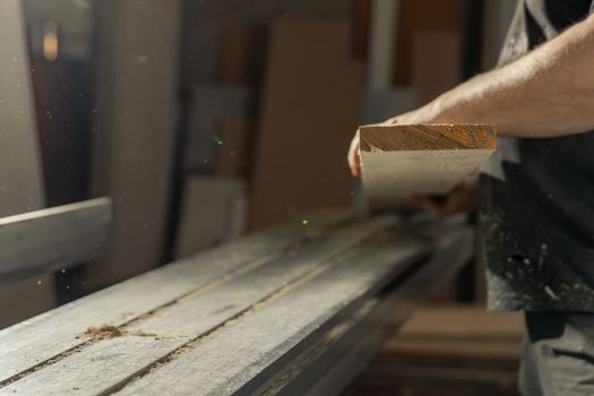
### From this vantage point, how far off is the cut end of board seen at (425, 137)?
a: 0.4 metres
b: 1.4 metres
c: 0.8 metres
b: 1.4 metres

